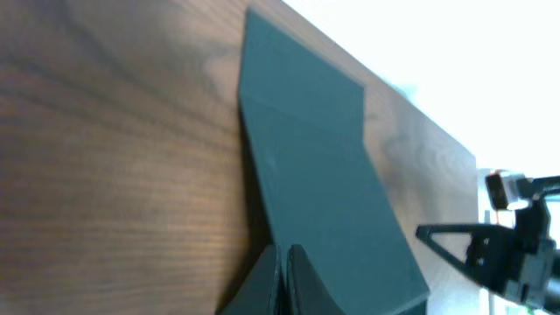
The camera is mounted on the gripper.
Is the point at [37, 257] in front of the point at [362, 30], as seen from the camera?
Yes.
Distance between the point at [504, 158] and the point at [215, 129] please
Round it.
approx 1.07 m
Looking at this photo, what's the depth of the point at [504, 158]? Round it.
Roughly 0.94 m from the viewpoint.
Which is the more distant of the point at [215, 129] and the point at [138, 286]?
The point at [215, 129] is more distant.
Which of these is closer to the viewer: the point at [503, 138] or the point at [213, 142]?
Going with the point at [213, 142].
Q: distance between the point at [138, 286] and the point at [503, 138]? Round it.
Around 0.91 m, point to point.
